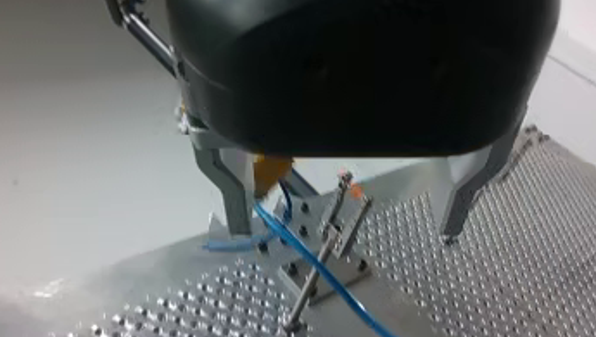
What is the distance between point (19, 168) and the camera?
154.8 cm

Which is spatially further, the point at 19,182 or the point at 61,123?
the point at 61,123

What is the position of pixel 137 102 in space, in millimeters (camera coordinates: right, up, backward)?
(-608, 248, -2010)

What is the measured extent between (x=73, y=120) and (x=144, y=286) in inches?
59.27

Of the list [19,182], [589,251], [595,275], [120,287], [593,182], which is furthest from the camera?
[19,182]

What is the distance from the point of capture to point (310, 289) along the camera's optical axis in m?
0.449

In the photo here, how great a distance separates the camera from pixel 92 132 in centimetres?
178.8

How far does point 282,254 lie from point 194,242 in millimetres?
93

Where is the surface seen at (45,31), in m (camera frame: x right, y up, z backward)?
(-1.038, 0.561, -2.205)

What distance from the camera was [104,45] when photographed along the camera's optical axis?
89.44 inches

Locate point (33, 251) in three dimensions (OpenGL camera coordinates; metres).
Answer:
(-0.672, -0.211, -1.342)

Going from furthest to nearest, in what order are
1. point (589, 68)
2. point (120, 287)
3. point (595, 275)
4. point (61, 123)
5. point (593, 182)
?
point (61, 123) → point (589, 68) → point (593, 182) → point (595, 275) → point (120, 287)

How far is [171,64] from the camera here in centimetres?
87.6

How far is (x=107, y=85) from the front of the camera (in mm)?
2040

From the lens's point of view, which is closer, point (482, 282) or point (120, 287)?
point (120, 287)

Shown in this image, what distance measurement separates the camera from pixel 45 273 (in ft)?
4.275

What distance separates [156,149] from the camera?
1822mm

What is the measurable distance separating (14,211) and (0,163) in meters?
0.204

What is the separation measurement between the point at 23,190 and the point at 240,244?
1177 mm

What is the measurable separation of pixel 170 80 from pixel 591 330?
191.3cm

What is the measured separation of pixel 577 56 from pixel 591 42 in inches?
1.38

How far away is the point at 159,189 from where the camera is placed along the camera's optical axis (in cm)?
166.9

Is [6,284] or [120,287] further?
[6,284]
